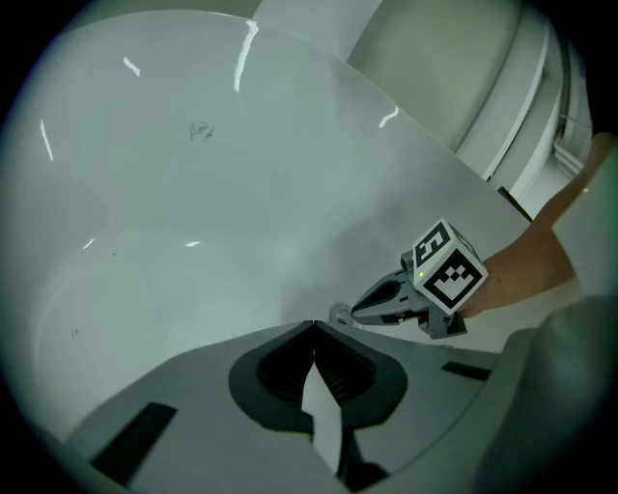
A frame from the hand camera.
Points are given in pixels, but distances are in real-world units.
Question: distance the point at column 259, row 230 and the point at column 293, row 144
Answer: about 181 millimetres

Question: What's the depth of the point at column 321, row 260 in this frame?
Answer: about 336 millimetres

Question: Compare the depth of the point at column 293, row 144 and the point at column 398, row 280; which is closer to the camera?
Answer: the point at column 398, row 280

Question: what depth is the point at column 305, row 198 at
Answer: about 288 millimetres

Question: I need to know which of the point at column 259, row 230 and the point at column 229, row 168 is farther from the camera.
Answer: the point at column 259, row 230

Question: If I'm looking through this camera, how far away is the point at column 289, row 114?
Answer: about 193 millimetres

